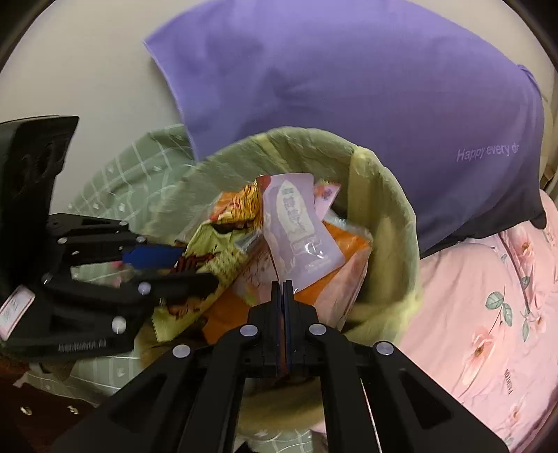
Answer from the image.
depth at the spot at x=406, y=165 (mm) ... 273
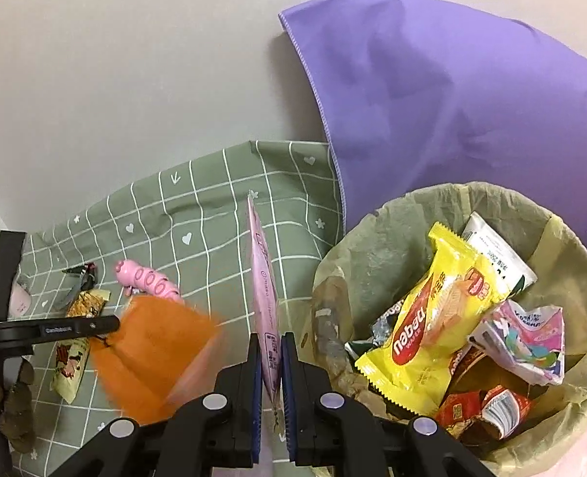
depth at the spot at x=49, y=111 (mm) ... 310
